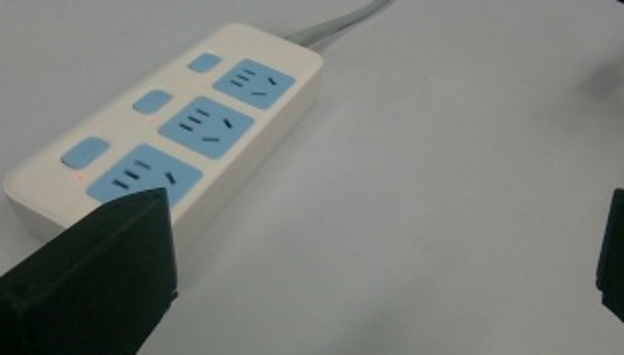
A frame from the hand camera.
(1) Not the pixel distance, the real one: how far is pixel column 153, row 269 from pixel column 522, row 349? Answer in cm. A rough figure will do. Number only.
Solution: 17
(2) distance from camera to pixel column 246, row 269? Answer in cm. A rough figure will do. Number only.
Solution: 20
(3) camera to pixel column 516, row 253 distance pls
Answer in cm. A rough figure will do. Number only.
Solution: 22
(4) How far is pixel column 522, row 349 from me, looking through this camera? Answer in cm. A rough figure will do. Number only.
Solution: 19
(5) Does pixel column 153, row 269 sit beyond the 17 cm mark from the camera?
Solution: no
